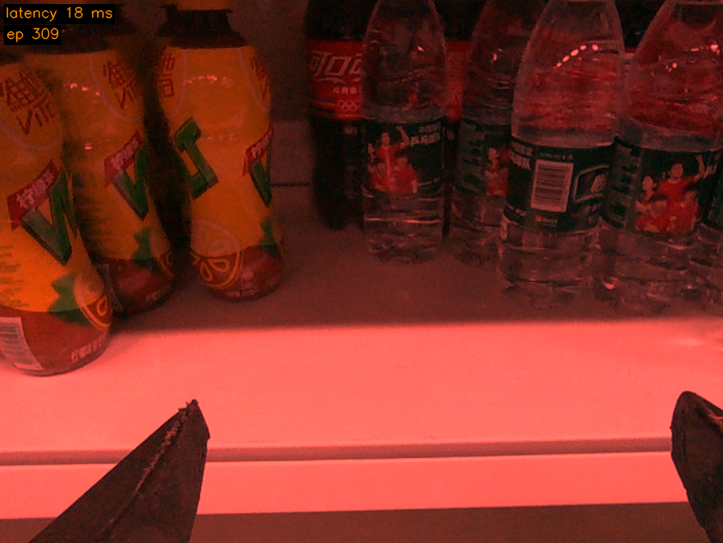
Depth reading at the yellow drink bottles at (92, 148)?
approximately 333 millimeters
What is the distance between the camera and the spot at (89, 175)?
approximately 340 millimeters
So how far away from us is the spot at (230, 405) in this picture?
approximately 313 millimeters
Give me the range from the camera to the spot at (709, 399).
approximately 304 millimeters
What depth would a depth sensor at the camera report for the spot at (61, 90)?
approximately 313 millimeters
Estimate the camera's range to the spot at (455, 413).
approximately 301 millimeters
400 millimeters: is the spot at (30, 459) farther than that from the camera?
no
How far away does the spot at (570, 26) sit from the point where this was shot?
approximately 323 millimeters
